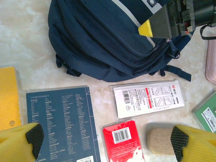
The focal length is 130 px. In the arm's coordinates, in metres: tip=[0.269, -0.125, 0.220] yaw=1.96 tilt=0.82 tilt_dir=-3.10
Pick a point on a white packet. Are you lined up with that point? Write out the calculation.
White packet: at (148, 99)
Going straight down, the gripper lands at: (73, 125)
Error right in the image ≈ 0.189 m
Error up in the image ≈ 0.066 m
Image right, in the arm's axes = (cos(yaw), sin(yaw)) = (cos(1.96), sin(1.96)) = (-0.379, 0.925)
Image up, in the arm's axes = (-sin(yaw), cos(yaw)) = (-0.925, -0.379)
Move = error right × image right + error up × image up = 0.189 × (-0.379, 0.925) + 0.066 × (-0.925, -0.379) = (-0.133, 0.150) m
Target = tip + move = (0.269, -0.125) + (-0.133, 0.150) = (0.136, 0.025) m
Distance to move = √((-0.133)² + 0.150²) = 0.200 m
Lined up (within 0.02 m)? 0.200 ≥ 0.02, so no
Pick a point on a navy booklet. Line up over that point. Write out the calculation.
Navy booklet: at (62, 124)
Going straight down, the gripper lands at: (73, 125)
Error right in the image ≈ -0.021 m
Error up in the image ≈ 0.000 m
Image right, in the arm's axes = (cos(yaw), sin(yaw)) = (cos(1.96), sin(1.96)) = (-0.379, 0.925)
Image up, in the arm's axes = (-sin(yaw), cos(yaw)) = (-0.925, -0.379)
Move = error right × image right + error up × image up = -0.021 × (-0.379, 0.925) + 0.000 × (-0.925, -0.379) = (0.008, -0.019) m
Target = tip + move = (0.269, -0.125) + (0.008, -0.019) = (0.277, -0.144) m
Distance to move = √(0.008² + (-0.019)²) = 0.021 m
Lined up before moving (within 0.02 m)? 0.021 ≥ 0.02, so no
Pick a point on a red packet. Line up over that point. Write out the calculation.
Red packet: at (123, 142)
Going straight down, the gripper lands at: (73, 125)
Error right in the image ≈ 0.115 m
Error up in the image ≈ -0.036 m
Image right, in the arm's axes = (cos(yaw), sin(yaw)) = (cos(1.96), sin(1.96)) = (-0.379, 0.925)
Image up, in the arm's axes = (-sin(yaw), cos(yaw)) = (-0.925, -0.379)
Move = error right × image right + error up × image up = 0.115 × (-0.379, 0.925) + (-0.036) × (-0.925, -0.379) = (-0.010, 0.120) m
Target = tip + move = (0.269, -0.125) + (-0.010, 0.120) = (0.259, -0.005) m
Distance to move = √((-0.010)² + 0.120²) = 0.120 m
Lined up before moving (within 0.02 m)? 0.120 ≥ 0.02, so no
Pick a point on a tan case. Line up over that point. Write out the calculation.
Tan case: at (160, 140)
Going straight down, the gripper lands at: (73, 125)
Error right in the image ≈ 0.208 m
Error up in the image ≈ -0.033 m
Image right, in the arm's axes = (cos(yaw), sin(yaw)) = (cos(1.96), sin(1.96)) = (-0.379, 0.925)
Image up, in the arm's axes = (-sin(yaw), cos(yaw)) = (-0.925, -0.379)
Move = error right × image right + error up × image up = 0.208 × (-0.379, 0.925) + (-0.033) × (-0.925, -0.379) = (-0.048, 0.205) m
Target = tip + move = (0.269, -0.125) + (-0.048, 0.205) = (0.221, 0.080) m
Distance to move = √((-0.048)² + 0.205²) = 0.211 m
Lined up before moving (within 0.02 m)? 0.211 ≥ 0.02, so no
